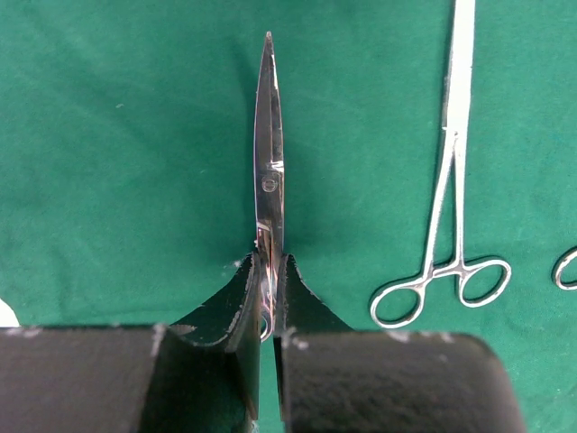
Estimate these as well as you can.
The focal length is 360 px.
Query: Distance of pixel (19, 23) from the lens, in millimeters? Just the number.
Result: 93
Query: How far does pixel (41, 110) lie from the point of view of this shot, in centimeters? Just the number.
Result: 10.5
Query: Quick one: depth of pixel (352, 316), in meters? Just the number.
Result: 0.175
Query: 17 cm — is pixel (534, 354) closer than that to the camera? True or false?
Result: False
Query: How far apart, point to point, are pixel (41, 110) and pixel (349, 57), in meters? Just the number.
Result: 0.095
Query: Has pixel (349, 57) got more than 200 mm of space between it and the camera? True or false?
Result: False
